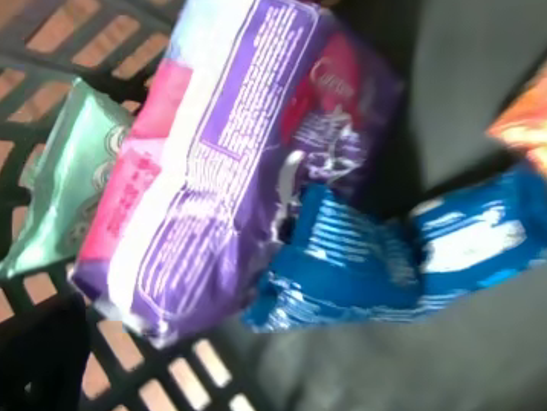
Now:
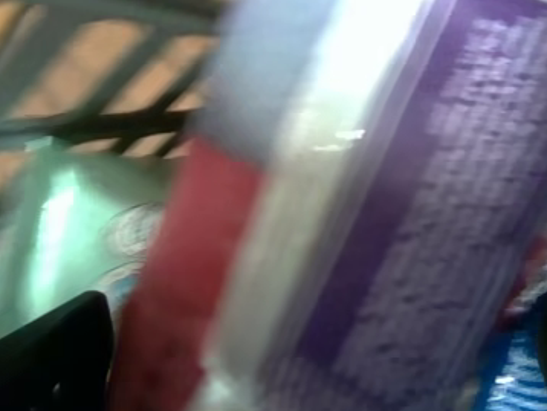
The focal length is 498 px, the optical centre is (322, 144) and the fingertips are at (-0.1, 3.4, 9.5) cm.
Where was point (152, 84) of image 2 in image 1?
[139, 63]
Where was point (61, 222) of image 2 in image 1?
[86, 123]
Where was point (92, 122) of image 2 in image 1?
[106, 80]
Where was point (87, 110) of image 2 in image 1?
[106, 70]
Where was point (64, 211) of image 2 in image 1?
[89, 117]
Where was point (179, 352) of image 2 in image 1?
[146, 164]
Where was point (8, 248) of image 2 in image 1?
[54, 138]
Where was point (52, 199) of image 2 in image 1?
[84, 108]
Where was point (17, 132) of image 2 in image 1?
[70, 70]
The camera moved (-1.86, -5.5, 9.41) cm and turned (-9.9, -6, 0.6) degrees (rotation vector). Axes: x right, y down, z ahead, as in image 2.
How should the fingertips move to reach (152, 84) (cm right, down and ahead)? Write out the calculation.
Same point in image 1: (139, 63)
Lens distortion: small
Corrected for the turn = (139, 63) rotated by (9.9, 6, -0.6) degrees = (189, -23)
Disparity in y = -23 - 84 = -107 px
Pixels from centre = -23 - 144 = -167 px
Depth = (focal length * move down - pixels from centre * move ahead) / disparity = (498 * (-5.5) - (-167) * 9.41) / (-107) = (-2739 - (-1571.47)) / (-107) = -1167.53 / (-107) = 10.9 cm
Right of the camera = (x - centre x) * depth / focal length = (152 - 322) * 10.9 / 498 = -3.7 cm
Down from the camera = (y - centre y) * depth / focal length = (84 - 144) * 10.9 / 498 = -1.3 cm
Offset = (right, down, depth) - fingertips = (-3.7, -1.3, 10.9) - (-0.1, 3.4, 9.5) = (-3.6, -4.7, 1.4) cm
Between the fingers? no
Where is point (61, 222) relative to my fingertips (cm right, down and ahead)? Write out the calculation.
Same point in image 1: (86, 123)
Lens distortion: small
Corrected for the turn = (86, 123) rotated by (9.9, 6, -0.6) degrees = (142, 40)
Disparity in y = 40 - 222 = -182 px
Pixels from centre = 40 - 144 = -104 px
Depth = (focal length * move down - pixels from centre * move ahead) / disparity = (498 * (-5.5) - (-104) * 9.41) / (-182) = (-2739 - (-978.64)) / (-182) = -1760.36 / (-182) = 9.7 cm
Right of the camera = (x - centre x) * depth / focal length = (61 - 322) * 9.7 / 498 = -5.1 cm
Down from the camera = (y - centre y) * depth / focal length = (222 - 144) * 9.7 / 498 = 1.5 cm
Offset = (right, down, depth) - fingertips = (-5.1, 1.5, 9.7) - (-0.1, 3.4, 9.5) = (-5.0, -1.9, 0.2) cm
Between the fingers? no
